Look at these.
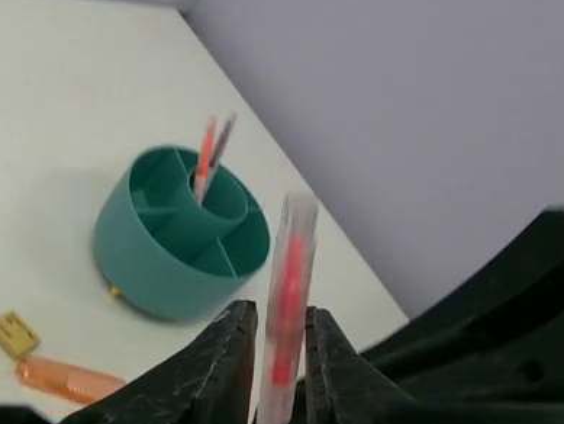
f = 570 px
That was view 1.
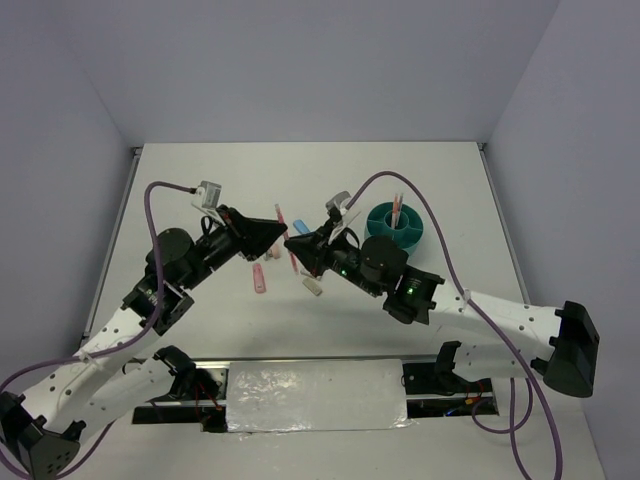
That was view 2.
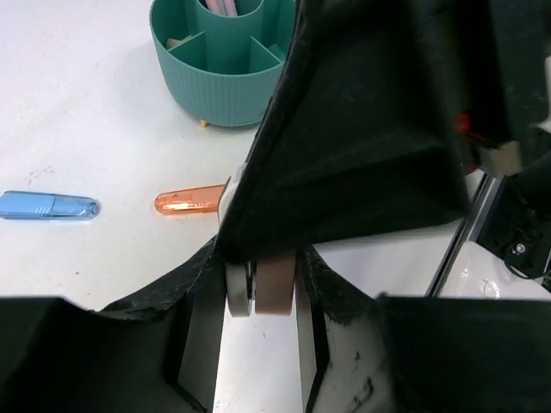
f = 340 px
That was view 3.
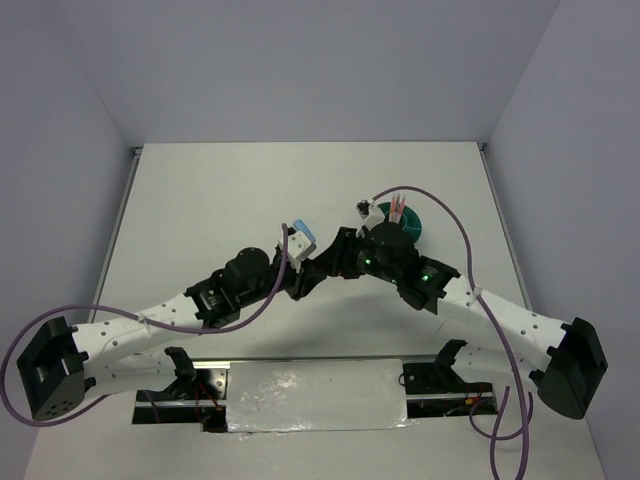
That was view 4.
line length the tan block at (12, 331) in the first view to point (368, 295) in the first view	0.473 m
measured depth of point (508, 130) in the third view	0.085 m
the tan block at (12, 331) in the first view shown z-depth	0.423 m
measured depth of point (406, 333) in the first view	0.180 m
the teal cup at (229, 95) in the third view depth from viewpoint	0.318 m
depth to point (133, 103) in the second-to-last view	0.385 m
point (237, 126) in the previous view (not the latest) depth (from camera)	0.388 m
